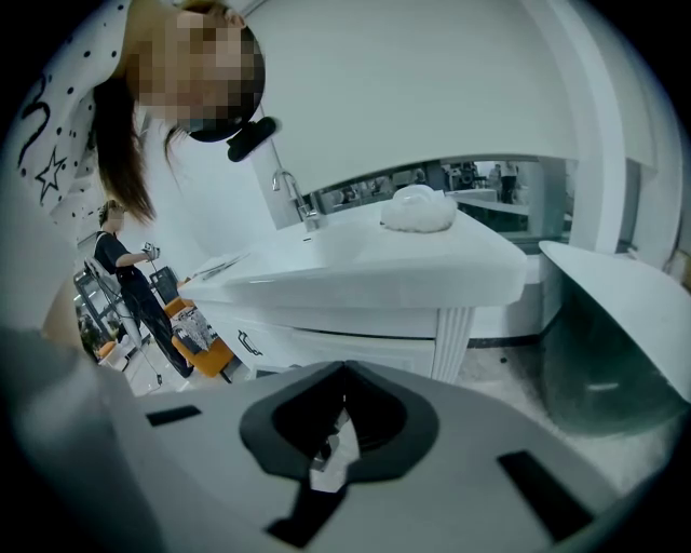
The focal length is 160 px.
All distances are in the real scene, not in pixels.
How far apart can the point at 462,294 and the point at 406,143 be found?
0.724 metres

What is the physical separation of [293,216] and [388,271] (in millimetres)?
906

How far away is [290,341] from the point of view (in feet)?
1.243

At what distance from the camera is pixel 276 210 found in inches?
31.30

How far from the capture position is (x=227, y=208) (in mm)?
835

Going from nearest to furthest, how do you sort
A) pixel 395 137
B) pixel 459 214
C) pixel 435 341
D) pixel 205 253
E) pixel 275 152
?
pixel 435 341 → pixel 459 214 → pixel 395 137 → pixel 275 152 → pixel 205 253

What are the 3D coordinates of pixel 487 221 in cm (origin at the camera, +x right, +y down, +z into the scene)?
(111.2, -44.6, 99.5)

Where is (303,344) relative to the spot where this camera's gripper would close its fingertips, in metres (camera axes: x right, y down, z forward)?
(-0.088, 0.096, 0.244)

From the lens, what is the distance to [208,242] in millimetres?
1097

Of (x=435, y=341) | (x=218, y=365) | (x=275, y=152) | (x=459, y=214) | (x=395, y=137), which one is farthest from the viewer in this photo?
(x=218, y=365)

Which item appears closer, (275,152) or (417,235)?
(417,235)

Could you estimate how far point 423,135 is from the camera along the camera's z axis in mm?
497

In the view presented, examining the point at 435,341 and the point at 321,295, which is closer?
the point at 321,295

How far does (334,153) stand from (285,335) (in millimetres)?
792

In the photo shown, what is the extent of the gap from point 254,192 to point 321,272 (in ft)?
2.674

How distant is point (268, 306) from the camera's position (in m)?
0.260

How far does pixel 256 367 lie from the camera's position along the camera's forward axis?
26.1cm

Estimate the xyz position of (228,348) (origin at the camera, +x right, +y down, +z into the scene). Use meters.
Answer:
(-0.805, 0.478, 0.923)

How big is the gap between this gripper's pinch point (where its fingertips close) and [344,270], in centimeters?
9.2

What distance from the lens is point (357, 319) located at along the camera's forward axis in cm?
25.0

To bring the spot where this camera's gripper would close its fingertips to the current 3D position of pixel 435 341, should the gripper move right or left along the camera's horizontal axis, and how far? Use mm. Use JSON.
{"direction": "right", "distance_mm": 146}

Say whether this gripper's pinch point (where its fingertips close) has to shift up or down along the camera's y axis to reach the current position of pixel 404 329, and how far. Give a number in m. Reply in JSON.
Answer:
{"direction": "down", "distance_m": 0.024}

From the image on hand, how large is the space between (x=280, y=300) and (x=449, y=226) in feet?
1.074

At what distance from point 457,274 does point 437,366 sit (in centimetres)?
20.9

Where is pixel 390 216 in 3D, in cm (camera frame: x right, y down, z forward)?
(10.4, -14.4, 35.5)

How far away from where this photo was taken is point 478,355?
68.6cm

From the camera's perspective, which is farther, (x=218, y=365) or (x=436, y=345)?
(x=218, y=365)
